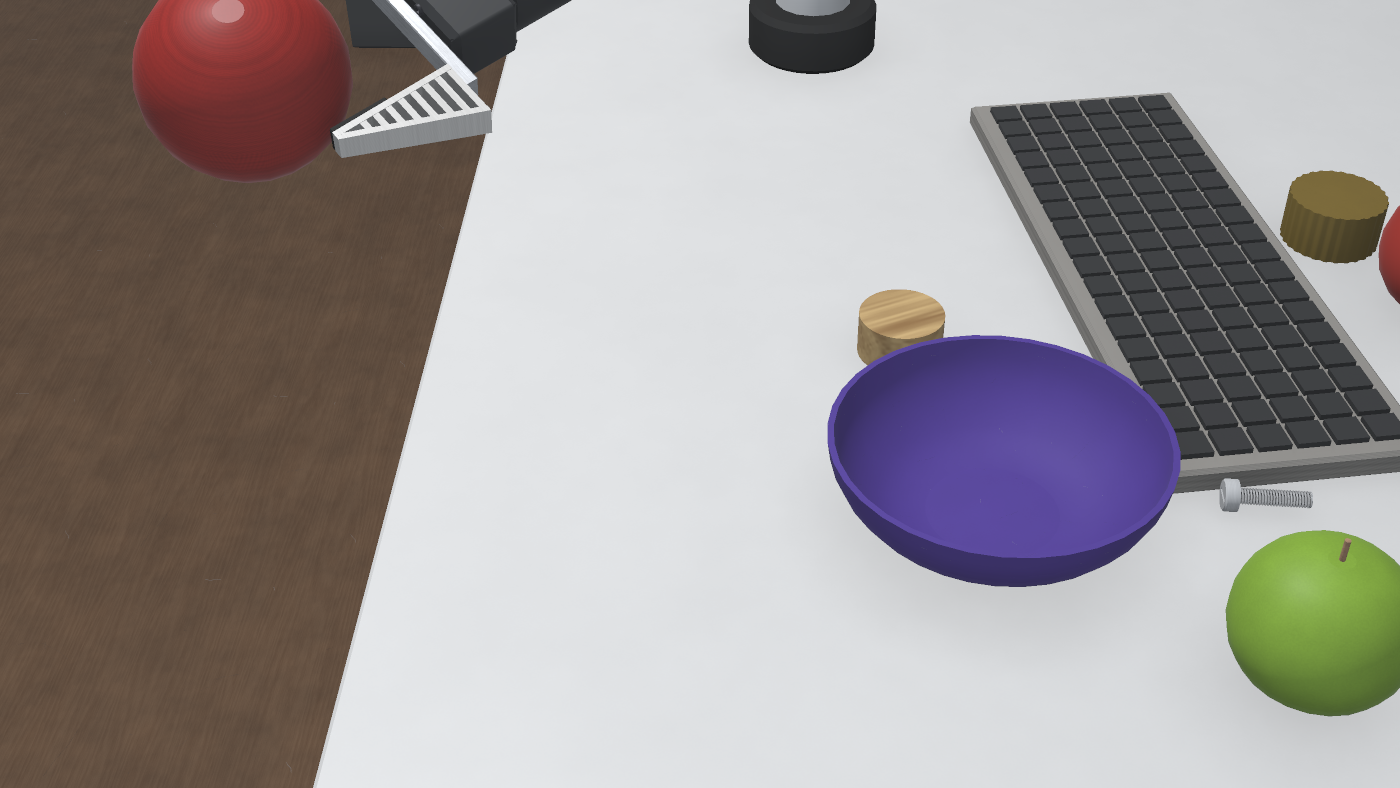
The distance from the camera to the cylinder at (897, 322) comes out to 865 millimeters.
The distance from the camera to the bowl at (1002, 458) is 809 millimeters.
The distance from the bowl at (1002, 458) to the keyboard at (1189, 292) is 166 millimeters.
